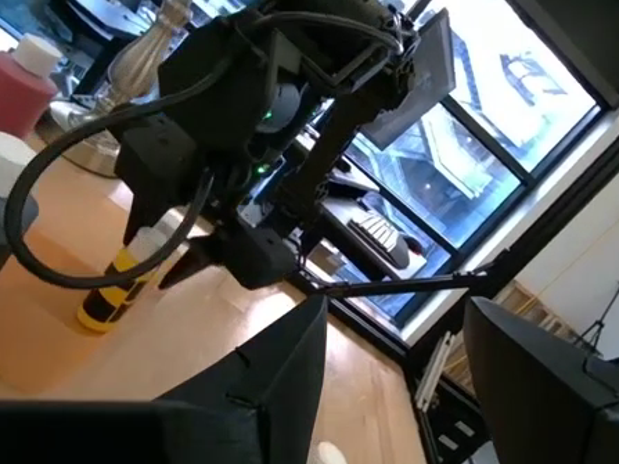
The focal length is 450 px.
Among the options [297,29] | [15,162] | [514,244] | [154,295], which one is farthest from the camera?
[514,244]

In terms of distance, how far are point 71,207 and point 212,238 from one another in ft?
0.925

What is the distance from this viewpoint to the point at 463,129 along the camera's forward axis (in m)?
3.537

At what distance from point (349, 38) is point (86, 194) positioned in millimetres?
428

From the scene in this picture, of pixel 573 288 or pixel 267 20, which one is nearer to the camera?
pixel 267 20

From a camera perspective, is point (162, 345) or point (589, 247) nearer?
point (162, 345)

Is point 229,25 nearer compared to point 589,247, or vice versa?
point 229,25

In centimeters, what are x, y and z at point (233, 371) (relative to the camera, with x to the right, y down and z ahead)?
(-1.1, 2.1, 6.8)

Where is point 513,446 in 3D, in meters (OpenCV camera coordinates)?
(0.036, 0.039, 0.076)

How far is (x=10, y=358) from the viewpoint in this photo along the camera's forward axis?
339 millimetres

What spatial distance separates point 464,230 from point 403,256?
8.637 feet

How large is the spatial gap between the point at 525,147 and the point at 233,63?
378.5cm

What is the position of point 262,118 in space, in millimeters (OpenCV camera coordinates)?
(-26, -63, 255)

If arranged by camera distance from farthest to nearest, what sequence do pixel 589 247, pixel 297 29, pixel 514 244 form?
pixel 589 247
pixel 514 244
pixel 297 29

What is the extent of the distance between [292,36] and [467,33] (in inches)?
141.94

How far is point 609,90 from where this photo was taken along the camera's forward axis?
3.279m

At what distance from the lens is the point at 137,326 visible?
45.5 centimetres

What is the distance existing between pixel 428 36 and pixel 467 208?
276.3cm

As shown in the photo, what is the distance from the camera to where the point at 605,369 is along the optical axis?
0.211 ft

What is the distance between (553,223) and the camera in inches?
29.37

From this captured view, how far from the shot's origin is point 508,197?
3.639 metres

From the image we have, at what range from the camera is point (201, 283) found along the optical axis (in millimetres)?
602

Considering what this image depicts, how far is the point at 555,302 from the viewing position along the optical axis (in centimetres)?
319.8
